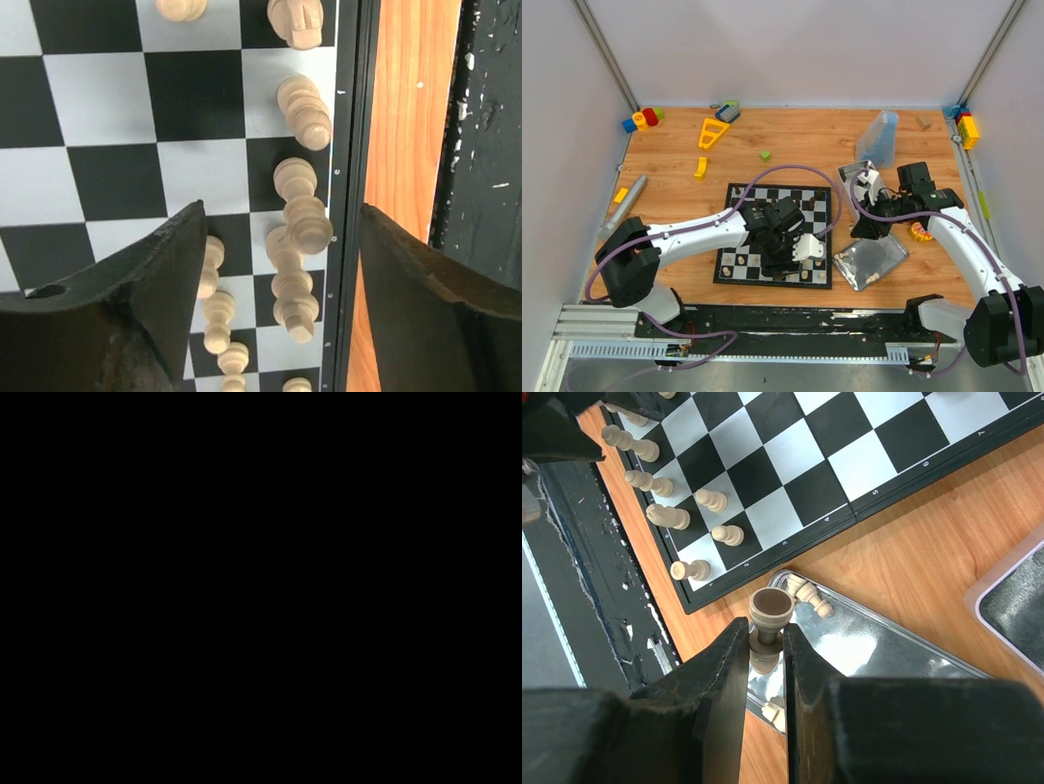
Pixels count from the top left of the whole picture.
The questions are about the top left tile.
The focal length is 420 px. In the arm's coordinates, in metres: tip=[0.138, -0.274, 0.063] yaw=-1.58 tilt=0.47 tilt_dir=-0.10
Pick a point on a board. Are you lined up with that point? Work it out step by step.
Board: pixel (15, 82)
Where the gripper would land: (282, 212)
Error right in the picture ≈ -0.097 m
Error up in the picture ≈ 0.040 m
Picture right, in the arm's axes = (cos(yaw), sin(yaw)) = (cos(-1.58), sin(-1.58)) = (-0.009, -1.000)
Picture up, in the arm's axes = (-sin(yaw), cos(yaw)) = (1.000, -0.009)
Move = error right × picture right + error up × picture up = -0.097 × (-0.009, -1.000) + 0.040 × (1.000, -0.009) = (0.041, 0.097) m
New position = tip + move = (0.138, -0.274) + (0.041, 0.097) = (0.179, -0.177) m
Distance to move = √(0.041² + 0.097²) = 0.105 m
Lined up (within 0.02 m)? 0.105 ≥ 0.02, so no
